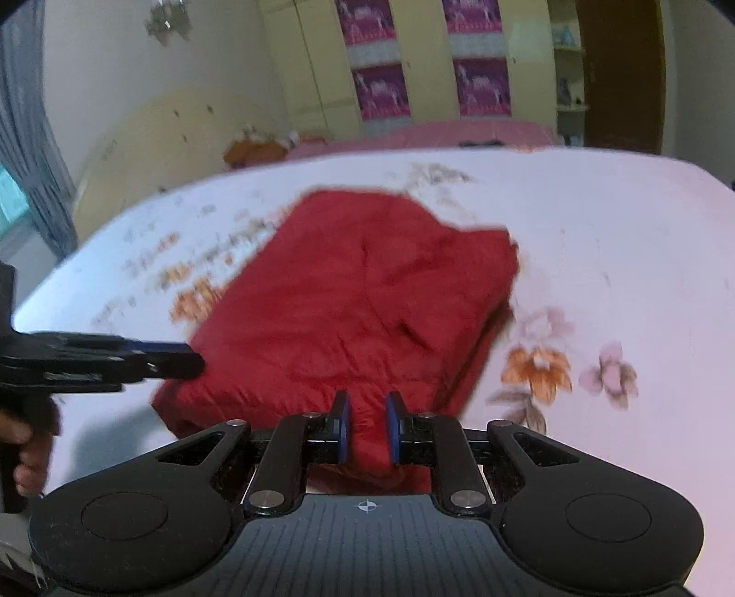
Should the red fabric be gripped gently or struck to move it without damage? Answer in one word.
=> Gently
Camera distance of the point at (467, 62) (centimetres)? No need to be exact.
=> 190
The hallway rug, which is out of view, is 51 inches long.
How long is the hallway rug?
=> The hallway rug is 51 inches long.
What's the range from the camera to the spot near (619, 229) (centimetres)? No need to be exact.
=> 38
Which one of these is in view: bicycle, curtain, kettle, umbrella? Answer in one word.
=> Curtain
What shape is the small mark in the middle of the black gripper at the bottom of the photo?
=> It is a small circle split into quarters.
